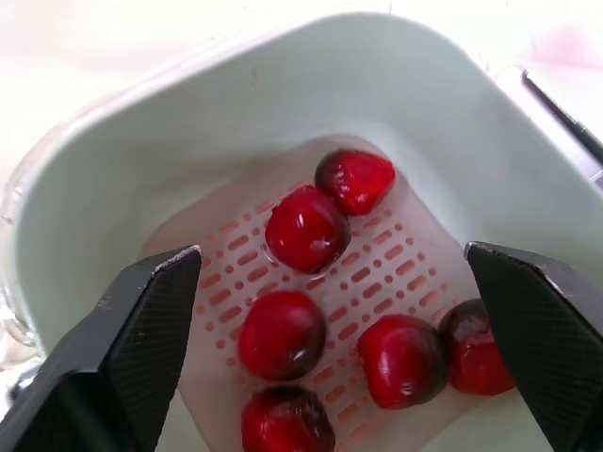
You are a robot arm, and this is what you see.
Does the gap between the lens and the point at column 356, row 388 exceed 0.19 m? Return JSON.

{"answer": false}

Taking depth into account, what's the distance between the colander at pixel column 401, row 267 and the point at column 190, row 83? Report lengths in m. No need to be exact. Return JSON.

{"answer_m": 0.10}

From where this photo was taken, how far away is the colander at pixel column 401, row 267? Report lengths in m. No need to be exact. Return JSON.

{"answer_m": 0.15}

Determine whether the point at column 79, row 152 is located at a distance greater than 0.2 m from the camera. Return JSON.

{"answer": false}

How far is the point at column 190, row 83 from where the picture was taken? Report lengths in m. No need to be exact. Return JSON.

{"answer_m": 0.11}

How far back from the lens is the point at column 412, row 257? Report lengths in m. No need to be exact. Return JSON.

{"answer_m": 0.15}

